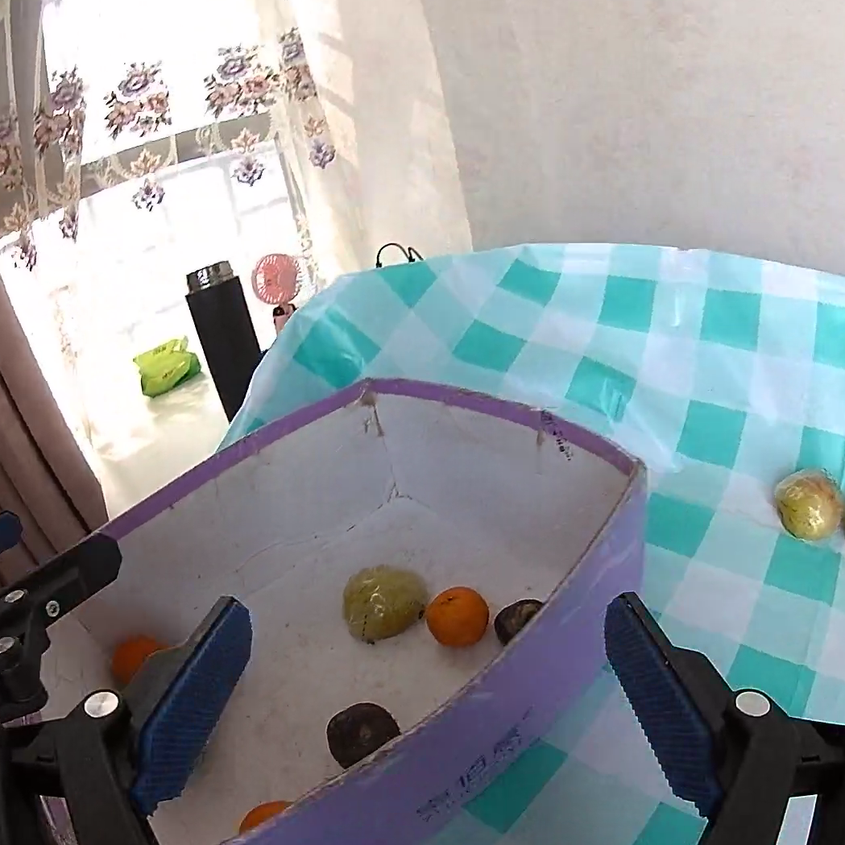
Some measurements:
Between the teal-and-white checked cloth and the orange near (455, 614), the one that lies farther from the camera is the teal-and-white checked cloth.
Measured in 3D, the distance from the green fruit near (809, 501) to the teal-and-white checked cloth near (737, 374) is 14.3 cm.
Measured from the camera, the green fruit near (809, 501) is 29.3 cm away.
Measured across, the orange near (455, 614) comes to 3.7 cm.
